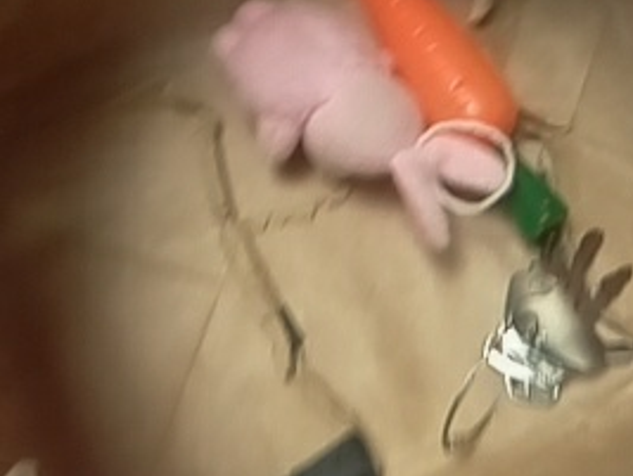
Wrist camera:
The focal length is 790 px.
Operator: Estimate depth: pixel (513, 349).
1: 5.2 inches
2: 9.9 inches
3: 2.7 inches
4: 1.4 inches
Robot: 2
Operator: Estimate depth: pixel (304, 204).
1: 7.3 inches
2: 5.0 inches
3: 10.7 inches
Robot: 3
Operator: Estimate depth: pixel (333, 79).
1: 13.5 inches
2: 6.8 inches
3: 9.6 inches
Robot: 3
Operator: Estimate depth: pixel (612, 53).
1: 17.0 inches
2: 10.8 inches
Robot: 2
